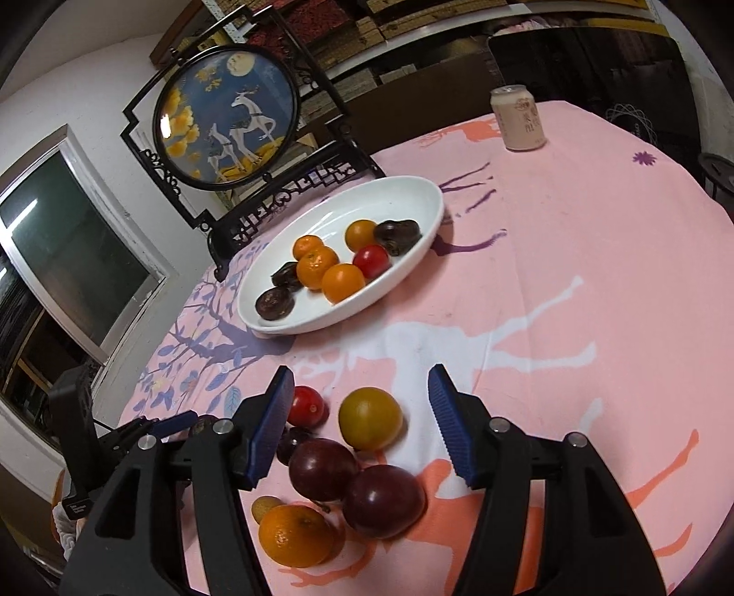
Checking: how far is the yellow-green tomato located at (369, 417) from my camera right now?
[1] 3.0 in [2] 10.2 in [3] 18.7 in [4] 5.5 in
[4]

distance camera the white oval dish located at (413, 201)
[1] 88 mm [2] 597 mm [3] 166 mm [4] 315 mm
[4]

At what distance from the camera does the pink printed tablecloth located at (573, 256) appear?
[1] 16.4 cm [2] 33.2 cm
[1]

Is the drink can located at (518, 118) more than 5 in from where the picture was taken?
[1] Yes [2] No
[1]

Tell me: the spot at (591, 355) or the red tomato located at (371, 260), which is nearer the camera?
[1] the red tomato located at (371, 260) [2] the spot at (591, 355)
[2]

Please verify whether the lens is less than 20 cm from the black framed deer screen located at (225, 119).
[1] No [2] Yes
[1]

